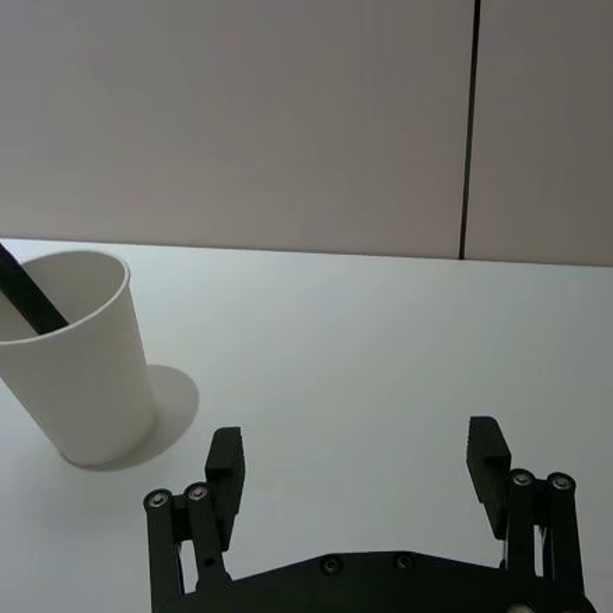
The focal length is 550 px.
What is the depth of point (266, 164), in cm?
48.2
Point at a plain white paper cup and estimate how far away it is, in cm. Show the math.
Location: (80, 381)
Edges: (18, 398), (131, 303)
Apparent size = √((131 - 18)² + (398 - 303)²) = 148 px
Real size ≈ 7.8 cm
Depth = focal length × real size / apparent size = 550 × 7.8 / 148 = 29.0 cm
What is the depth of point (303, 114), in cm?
44.8
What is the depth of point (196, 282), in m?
0.50
